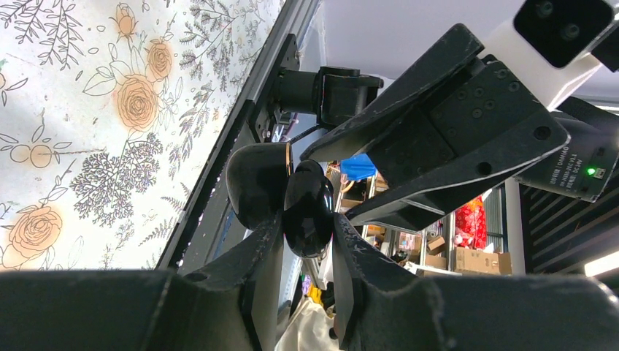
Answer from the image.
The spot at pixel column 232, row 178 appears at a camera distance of 137 mm.
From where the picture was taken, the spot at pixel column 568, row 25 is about 161 mm away.
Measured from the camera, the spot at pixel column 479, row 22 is 642 mm away.
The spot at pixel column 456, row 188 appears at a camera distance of 189 mm.
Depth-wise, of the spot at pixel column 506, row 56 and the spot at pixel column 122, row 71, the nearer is the spot at pixel column 506, row 56.
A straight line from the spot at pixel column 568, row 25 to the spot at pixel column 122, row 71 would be 269 mm long.
